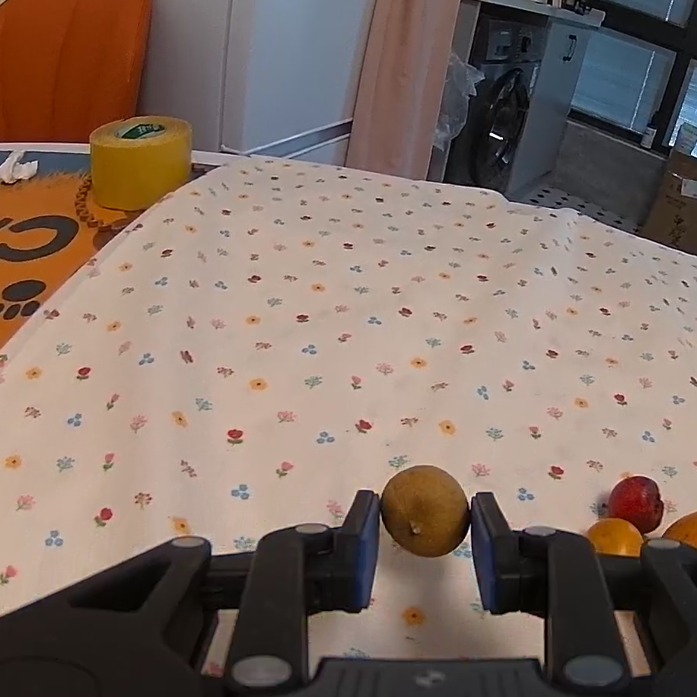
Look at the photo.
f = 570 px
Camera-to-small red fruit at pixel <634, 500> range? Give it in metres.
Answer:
About 0.213 meters.
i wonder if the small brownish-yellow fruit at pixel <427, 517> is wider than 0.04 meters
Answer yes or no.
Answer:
no
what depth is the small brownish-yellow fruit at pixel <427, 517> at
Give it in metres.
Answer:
It's 0.147 meters away.
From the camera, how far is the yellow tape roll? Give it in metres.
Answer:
Roughly 0.338 meters from the viewpoint.
